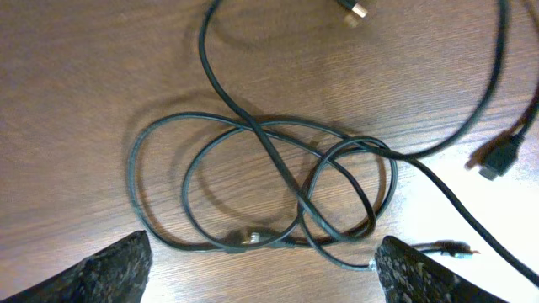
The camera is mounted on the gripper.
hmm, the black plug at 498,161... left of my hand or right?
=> Looks like right.
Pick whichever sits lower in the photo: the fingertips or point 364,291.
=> In the photo, point 364,291 appears lower than the fingertips.
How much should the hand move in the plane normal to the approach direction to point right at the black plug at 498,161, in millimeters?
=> Shift 229 mm to the right and 54 mm down.
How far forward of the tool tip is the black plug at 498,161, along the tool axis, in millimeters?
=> Approximately 168 mm.
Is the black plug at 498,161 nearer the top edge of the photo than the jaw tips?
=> Yes.
